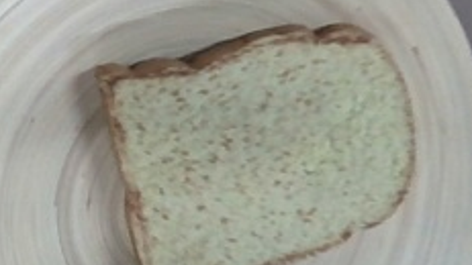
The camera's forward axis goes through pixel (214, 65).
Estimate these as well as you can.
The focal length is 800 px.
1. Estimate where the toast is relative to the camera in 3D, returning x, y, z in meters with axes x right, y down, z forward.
(0.021, 0.044, 0.360)
